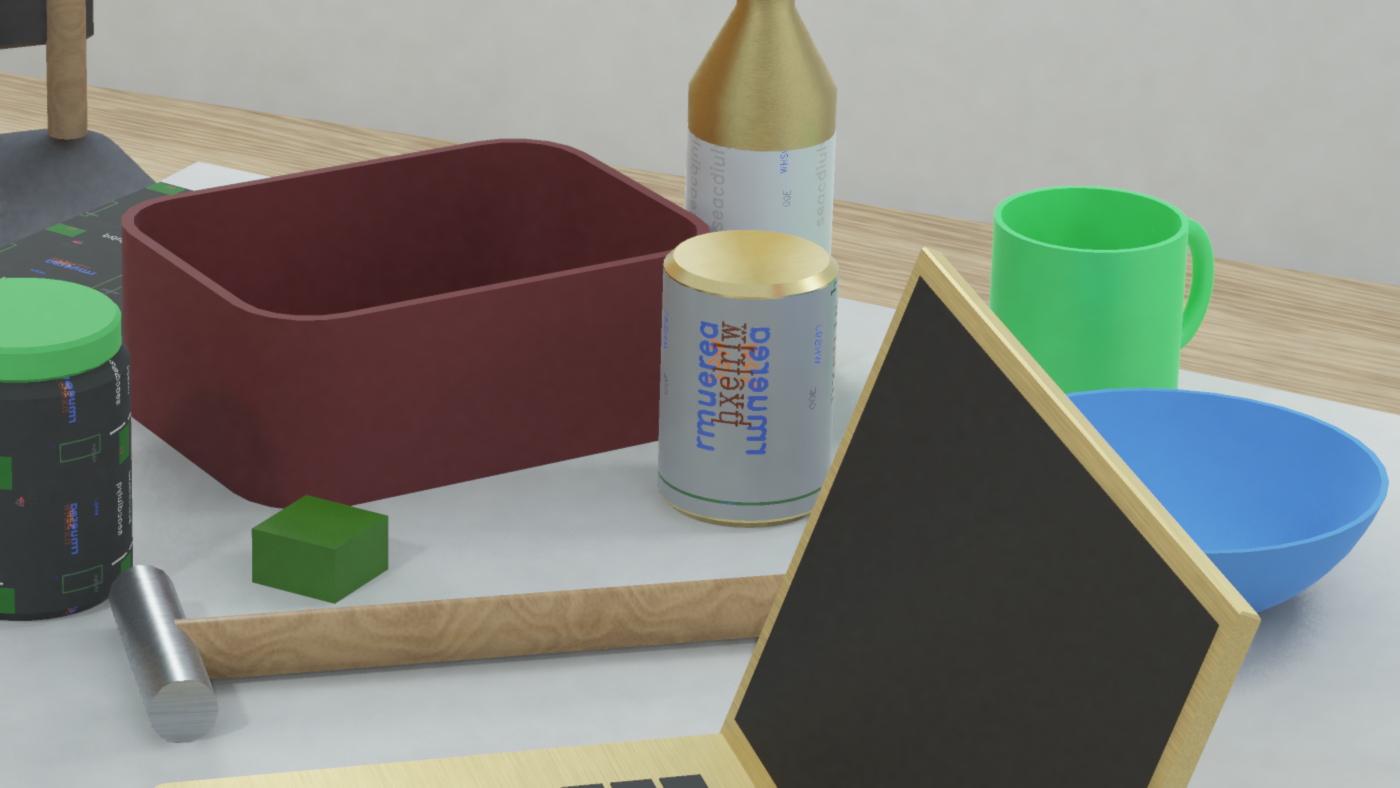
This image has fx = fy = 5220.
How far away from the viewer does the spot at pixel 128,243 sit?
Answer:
approx. 7.5 feet
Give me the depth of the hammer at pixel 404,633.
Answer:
approx. 6.7 feet
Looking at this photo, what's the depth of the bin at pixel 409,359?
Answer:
approx. 7.2 feet
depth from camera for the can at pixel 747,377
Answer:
approx. 7.1 feet
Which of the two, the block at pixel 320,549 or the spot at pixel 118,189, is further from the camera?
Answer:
the spot at pixel 118,189
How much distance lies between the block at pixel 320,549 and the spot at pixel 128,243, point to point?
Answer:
approx. 0.7 feet
